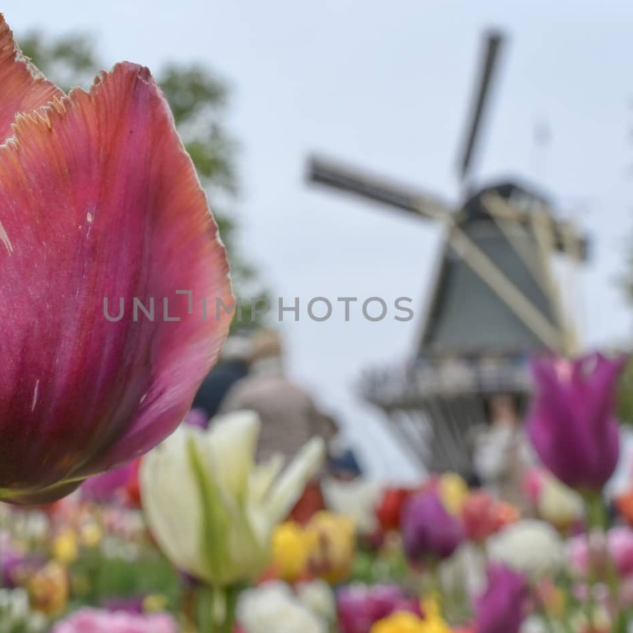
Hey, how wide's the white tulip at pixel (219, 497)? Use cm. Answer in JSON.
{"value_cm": 6.2}
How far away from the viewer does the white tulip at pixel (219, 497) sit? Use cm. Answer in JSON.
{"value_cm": 50.7}
